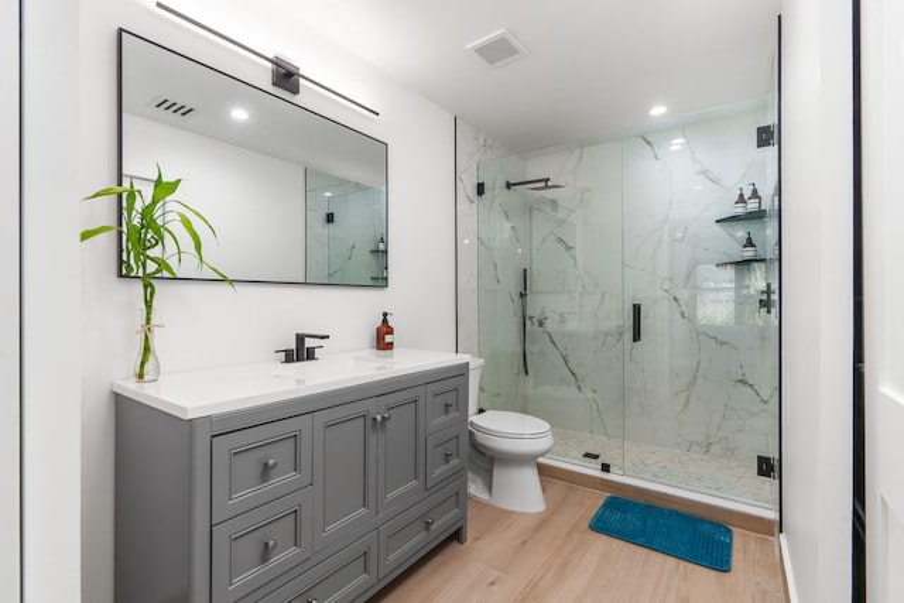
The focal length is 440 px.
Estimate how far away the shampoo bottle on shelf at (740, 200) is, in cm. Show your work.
Edges: (740, 187), (740, 214)
Real span ≈ 16.6 cm
Span in the image = 214 − 187 = 27 px
Distance = focal length × real span / span in the image = 440 × 16.6 / 27 = 270.5 cm
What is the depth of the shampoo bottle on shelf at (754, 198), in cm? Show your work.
Edges: (754, 182), (754, 210)
Real span ≈ 17.1 cm
Span in the image = 210 − 182 = 28 px
Distance = focal length × real span / span in the image = 440 × 17.1 / 28 = 268.7 cm
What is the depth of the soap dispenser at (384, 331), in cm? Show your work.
Edges: (385, 311), (384, 350)
Real span ≈ 19.2 cm
Span in the image = √((385 − 384)² + (350 − 311)²) = 39 px
Distance = focal length × real span / span in the image = 440 × 19.2 / 39 = 216.6 cm
